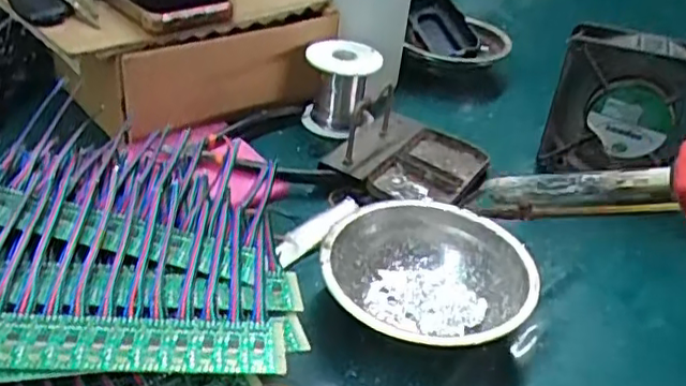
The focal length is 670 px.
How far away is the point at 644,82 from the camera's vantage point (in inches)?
20.36

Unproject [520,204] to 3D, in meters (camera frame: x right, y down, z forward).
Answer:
(0.087, 0.006, 0.327)

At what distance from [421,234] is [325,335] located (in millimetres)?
106

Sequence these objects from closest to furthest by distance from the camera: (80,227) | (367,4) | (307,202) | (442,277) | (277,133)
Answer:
(80,227), (442,277), (307,202), (277,133), (367,4)

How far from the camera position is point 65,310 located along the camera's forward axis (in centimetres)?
31.4

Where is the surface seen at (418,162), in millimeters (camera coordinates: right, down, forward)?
(61, -25, 537)

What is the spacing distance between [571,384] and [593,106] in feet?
0.815

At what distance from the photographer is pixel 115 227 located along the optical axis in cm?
36.1

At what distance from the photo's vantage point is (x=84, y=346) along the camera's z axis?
0.298m

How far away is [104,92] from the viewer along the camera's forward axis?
0.519 metres

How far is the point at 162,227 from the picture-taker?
0.370 meters

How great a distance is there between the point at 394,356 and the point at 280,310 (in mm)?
85

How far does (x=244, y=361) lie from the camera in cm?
30.8

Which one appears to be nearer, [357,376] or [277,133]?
[357,376]

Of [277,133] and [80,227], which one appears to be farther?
[277,133]

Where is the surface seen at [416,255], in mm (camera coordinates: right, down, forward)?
(50, 43, 457)

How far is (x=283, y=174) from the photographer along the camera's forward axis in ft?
1.705

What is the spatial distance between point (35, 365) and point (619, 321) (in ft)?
1.133

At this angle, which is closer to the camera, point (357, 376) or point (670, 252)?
point (357, 376)

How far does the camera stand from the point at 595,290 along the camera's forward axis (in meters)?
0.454

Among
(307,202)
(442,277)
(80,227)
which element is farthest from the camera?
(307,202)

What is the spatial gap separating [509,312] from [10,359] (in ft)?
0.879

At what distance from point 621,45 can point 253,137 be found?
0.310m
